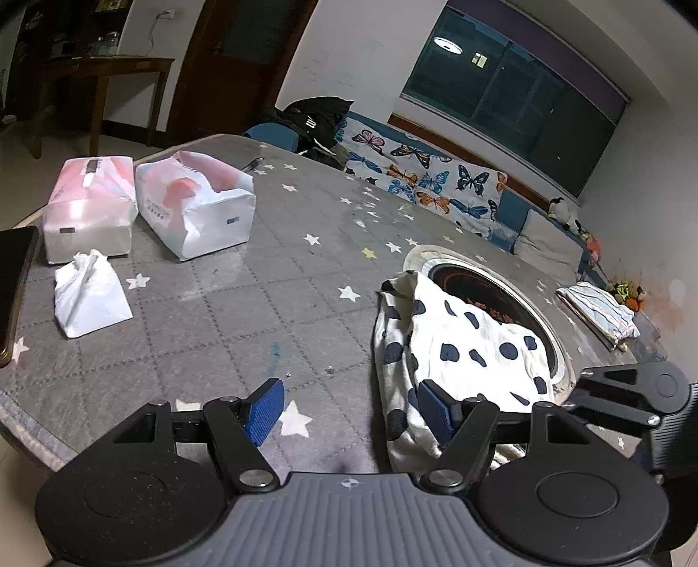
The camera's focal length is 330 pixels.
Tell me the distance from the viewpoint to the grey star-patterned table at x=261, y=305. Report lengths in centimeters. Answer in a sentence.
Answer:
Seen from the camera, the grey star-patterned table at x=261, y=305 lies at a depth of 26.4 centimeters.
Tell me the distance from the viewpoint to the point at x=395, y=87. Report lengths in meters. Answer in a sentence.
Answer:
The depth of the point at x=395, y=87 is 1.786 meters.
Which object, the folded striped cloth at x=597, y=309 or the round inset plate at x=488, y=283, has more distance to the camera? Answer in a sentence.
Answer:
Seen from the camera, of the folded striped cloth at x=597, y=309 and the round inset plate at x=488, y=283 the further one is the folded striped cloth.
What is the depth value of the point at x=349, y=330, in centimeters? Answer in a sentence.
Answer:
Relative to the camera, the point at x=349, y=330 sits at a depth of 28.4 centimeters.
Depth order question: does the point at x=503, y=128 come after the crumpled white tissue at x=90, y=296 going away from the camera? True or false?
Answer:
true
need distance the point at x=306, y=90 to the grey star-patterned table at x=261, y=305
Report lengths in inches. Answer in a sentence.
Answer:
A straight line from the point at x=306, y=90 to the grey star-patterned table at x=261, y=305 would be 85.1 inches long.
